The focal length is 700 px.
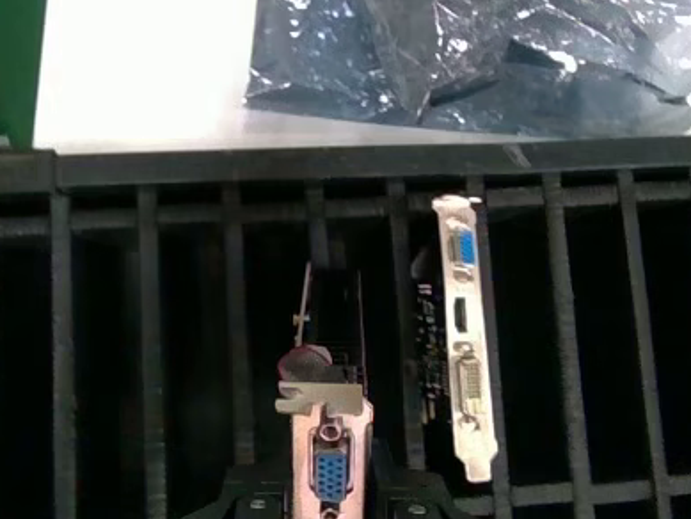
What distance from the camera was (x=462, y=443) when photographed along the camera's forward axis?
0.29 meters

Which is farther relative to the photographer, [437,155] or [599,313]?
[599,313]

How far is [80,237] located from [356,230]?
127 millimetres

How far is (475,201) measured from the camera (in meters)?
0.32

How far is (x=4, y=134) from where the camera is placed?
106.3 cm

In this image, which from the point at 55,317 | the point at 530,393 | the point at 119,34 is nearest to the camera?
the point at 55,317

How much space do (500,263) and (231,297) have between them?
0.474 ft

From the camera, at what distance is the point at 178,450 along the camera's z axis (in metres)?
0.34

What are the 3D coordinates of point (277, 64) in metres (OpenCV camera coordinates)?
(-0.044, -0.127, 0.445)

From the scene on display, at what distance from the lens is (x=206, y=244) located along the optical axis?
35.1 cm

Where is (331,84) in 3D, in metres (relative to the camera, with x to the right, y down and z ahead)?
(-0.010, -0.115, 0.451)

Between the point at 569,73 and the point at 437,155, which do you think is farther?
the point at 569,73

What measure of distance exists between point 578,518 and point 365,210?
174mm

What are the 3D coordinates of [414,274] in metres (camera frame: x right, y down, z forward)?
(0.031, 0.006, 0.325)

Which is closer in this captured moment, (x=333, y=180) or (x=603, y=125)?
(x=333, y=180)

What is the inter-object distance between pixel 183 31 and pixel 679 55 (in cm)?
29.9

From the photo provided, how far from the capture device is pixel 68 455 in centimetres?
29.3

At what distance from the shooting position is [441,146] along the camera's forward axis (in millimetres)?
317

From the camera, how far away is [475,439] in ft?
0.97

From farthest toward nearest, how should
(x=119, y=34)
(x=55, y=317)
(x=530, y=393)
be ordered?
1. (x=119, y=34)
2. (x=530, y=393)
3. (x=55, y=317)

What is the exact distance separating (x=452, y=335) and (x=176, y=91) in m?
0.25

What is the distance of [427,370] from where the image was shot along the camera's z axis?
0.32 m

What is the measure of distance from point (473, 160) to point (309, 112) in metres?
0.16
